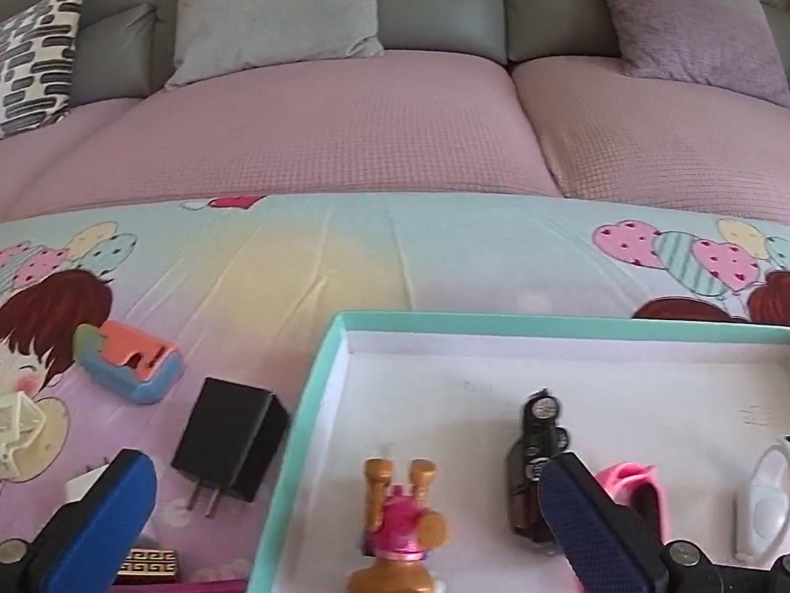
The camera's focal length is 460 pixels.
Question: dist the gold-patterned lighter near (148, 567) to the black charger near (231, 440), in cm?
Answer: about 7.2 cm

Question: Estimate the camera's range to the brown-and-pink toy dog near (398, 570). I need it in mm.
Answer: about 143 mm

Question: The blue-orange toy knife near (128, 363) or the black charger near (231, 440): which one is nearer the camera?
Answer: the black charger

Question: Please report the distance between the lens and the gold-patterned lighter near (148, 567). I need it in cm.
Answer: about 16.9 cm

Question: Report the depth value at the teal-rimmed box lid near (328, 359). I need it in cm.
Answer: about 23.0 cm

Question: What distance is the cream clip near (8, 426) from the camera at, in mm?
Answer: about 226 mm

